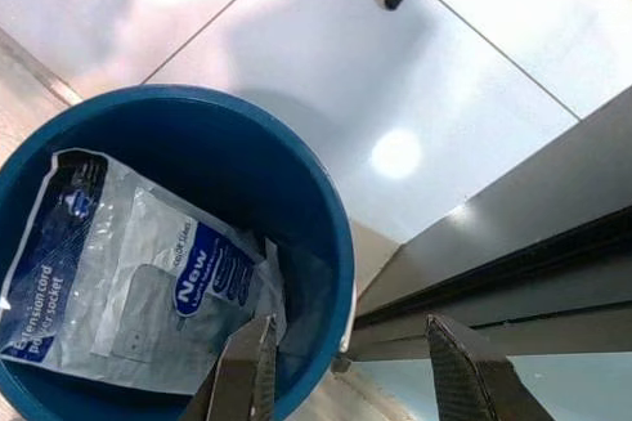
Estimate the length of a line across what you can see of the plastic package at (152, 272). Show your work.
Actual size: about 18.2 cm
Opposite edges: (107, 382), (183, 199)
Size in pixels = sqrt((183 - 107)^2 + (382 - 199)^2) = 198 px
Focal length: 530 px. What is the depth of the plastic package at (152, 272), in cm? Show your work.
Depth = focal length * actual size / size in pixels = 530 * 18.2 / 198 = 48.7 cm
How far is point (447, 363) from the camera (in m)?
0.101
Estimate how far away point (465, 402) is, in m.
0.089
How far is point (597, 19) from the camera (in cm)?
85.6
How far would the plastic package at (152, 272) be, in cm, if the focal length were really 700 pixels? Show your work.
Depth = focal length * actual size / size in pixels = 700 * 18.2 / 198 = 64.3 cm
